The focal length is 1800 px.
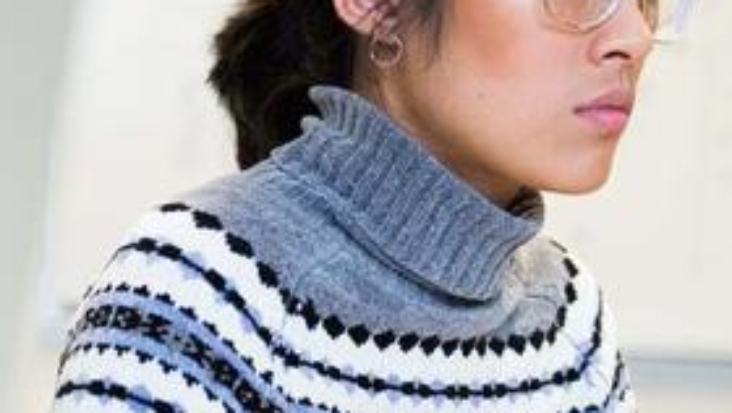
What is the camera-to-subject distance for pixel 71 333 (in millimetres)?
879

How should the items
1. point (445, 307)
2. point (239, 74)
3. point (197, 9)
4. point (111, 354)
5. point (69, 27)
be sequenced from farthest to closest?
point (197, 9) → point (239, 74) → point (445, 307) → point (111, 354) → point (69, 27)

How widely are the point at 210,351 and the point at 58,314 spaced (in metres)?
1.60

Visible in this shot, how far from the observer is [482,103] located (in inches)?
38.0

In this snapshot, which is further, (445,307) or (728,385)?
(728,385)

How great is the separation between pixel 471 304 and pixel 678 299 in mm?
1569

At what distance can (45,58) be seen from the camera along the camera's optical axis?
25cm

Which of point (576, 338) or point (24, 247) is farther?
point (576, 338)

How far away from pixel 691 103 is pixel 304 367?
1.69m

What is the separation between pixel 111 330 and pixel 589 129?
0.28 metres

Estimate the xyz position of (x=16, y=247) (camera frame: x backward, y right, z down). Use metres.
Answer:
(-0.25, -0.05, 0.01)

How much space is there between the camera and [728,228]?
8.18ft

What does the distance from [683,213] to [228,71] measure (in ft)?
4.76

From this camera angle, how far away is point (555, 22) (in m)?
0.95

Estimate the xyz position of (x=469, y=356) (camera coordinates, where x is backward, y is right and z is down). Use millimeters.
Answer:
(-967, 55, 80)

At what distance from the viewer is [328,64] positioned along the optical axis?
1.07 meters

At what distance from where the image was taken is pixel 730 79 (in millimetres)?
2487

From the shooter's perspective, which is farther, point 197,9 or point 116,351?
point 197,9

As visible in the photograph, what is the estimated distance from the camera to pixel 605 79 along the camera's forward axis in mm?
950

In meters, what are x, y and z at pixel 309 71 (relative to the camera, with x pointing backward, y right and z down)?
(-1.08, -0.03, -0.08)

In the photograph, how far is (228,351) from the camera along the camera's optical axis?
0.85 meters

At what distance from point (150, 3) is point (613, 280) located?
29.3 inches

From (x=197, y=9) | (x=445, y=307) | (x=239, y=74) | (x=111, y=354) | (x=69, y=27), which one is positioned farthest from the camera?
(x=197, y=9)
